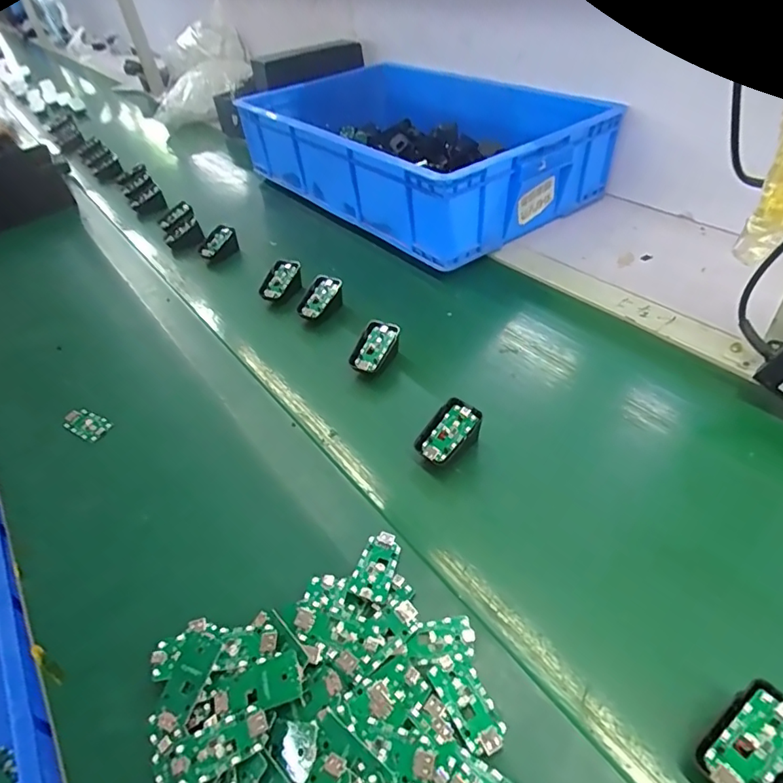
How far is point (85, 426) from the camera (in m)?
0.617
